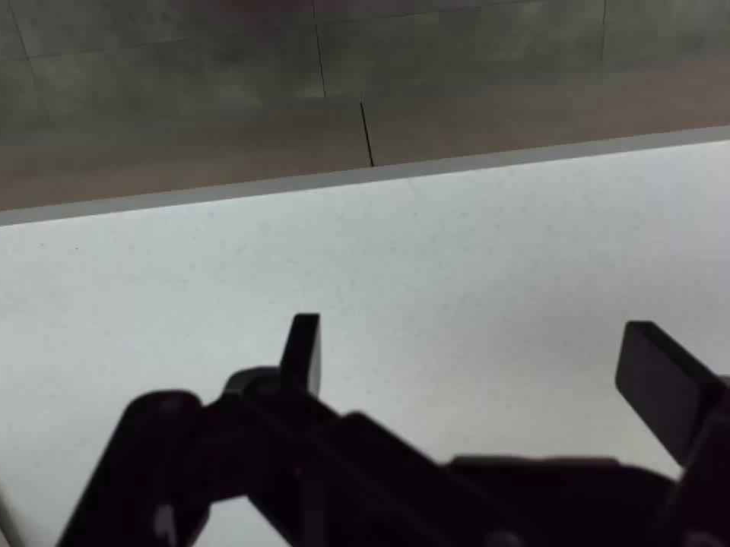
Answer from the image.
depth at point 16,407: 469 mm
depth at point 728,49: 1199 mm
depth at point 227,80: 1206 mm
